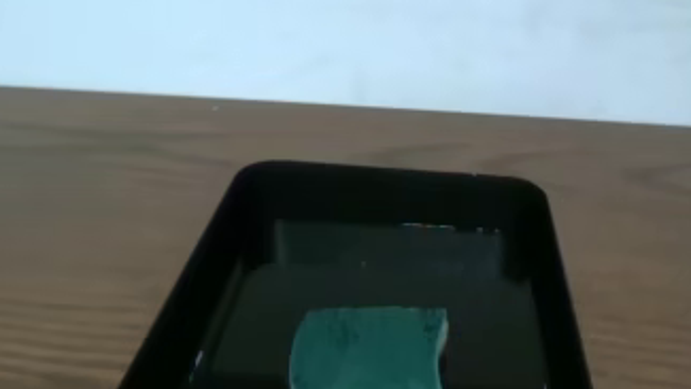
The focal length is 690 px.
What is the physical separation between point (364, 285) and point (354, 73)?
0.26m

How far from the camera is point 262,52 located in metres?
0.60

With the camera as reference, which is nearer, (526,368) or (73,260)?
(526,368)

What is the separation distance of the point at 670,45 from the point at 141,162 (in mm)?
433

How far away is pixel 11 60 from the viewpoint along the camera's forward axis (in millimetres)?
627

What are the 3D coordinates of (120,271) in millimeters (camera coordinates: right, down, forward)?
(-128, 44, 404)

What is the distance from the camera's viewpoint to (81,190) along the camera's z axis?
48.4cm

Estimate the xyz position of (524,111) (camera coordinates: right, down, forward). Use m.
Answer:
(0.158, -0.073, 0.599)

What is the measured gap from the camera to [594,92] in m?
0.58

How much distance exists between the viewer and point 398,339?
304 mm

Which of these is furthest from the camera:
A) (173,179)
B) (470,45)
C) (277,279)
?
(470,45)

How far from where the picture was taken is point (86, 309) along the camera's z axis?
37.6cm

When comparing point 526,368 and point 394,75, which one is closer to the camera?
point 526,368

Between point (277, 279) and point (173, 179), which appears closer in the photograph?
point (277, 279)

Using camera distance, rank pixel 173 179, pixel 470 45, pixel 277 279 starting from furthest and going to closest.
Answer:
pixel 470 45 > pixel 173 179 > pixel 277 279

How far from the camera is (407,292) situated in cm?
38.3

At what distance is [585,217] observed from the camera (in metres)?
0.46

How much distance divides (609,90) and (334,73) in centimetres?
23.7

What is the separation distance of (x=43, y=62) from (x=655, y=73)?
1.735ft

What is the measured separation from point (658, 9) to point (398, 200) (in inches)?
11.56

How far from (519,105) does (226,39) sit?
0.845ft

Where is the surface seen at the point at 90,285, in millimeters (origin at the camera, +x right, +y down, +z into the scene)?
(-140, 51, 392)

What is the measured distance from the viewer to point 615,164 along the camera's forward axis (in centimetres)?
52.6
